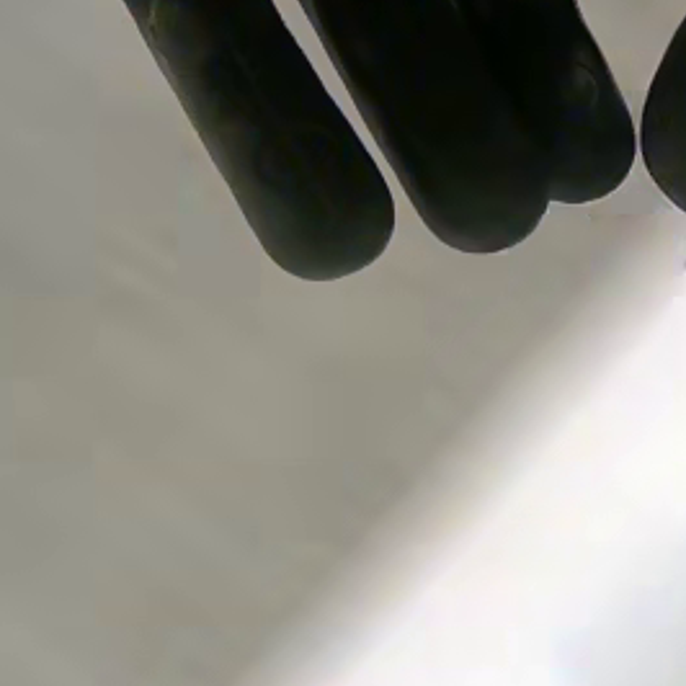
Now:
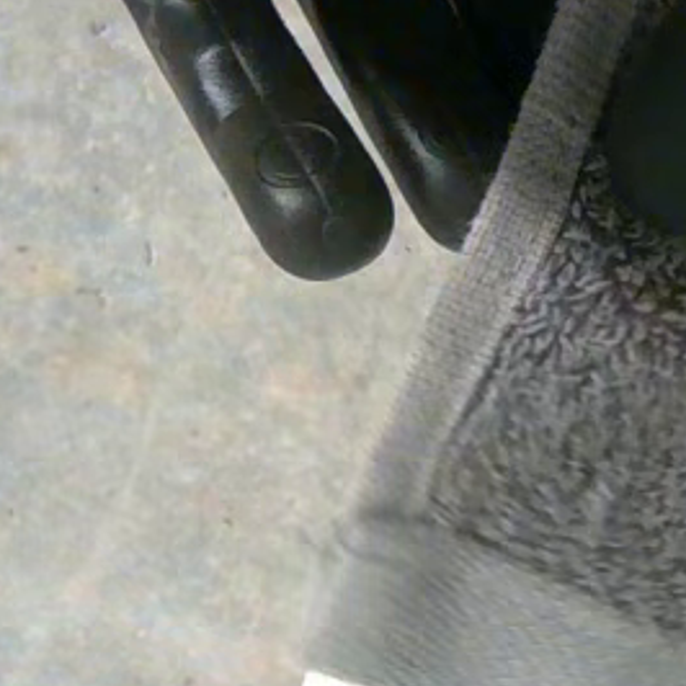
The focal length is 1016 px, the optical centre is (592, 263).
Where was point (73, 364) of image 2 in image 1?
[119, 453]
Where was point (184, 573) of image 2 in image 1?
[132, 658]
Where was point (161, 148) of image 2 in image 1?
[262, 302]
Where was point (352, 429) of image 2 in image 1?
[319, 580]
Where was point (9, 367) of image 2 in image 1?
[67, 439]
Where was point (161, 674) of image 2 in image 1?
out of view
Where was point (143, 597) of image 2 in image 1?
[90, 667]
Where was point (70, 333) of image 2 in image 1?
[128, 428]
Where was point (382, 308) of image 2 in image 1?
[385, 488]
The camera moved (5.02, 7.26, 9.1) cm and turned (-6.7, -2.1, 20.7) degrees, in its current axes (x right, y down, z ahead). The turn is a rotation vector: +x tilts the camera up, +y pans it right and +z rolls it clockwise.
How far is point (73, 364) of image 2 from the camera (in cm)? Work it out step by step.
Match in image 1: (119, 453)
Lens distortion: small
Corrected for the turn = (119, 453) rotated by (6.7, 2.1, -20.7) degrees = (246, 474)
Disparity in x = 246 - 73 = 173 px
Pixels from centre = 246 - 592 = -346 px
Depth = (focal length * move right - pixels from centre * move ahead) / disparity = (1016 * 5.02 - (-346) * 9.1) / 173 = (5100.32 - (-3148.6)) / 173 = 8248.92 / 173 = 47.7 cm
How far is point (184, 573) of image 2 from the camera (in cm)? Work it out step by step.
Match in image 1: (132, 658)
Lens distortion: small
Corrected for the turn = (132, 658) rotated by (6.7, 2.1, -20.7) degrees = (333, 646)
Disparity in x = 333 - 184 = 149 px
Pixels from centre = 333 - 592 = -259 px
Depth = (focal length * move right - pixels from centre * move ahead) / disparity = (1016 * 5.02 - (-259) * 9.1) / 149 = (5100.32 - (-2356.9)) / 149 = 7457.22 / 149 = 50.0 cm
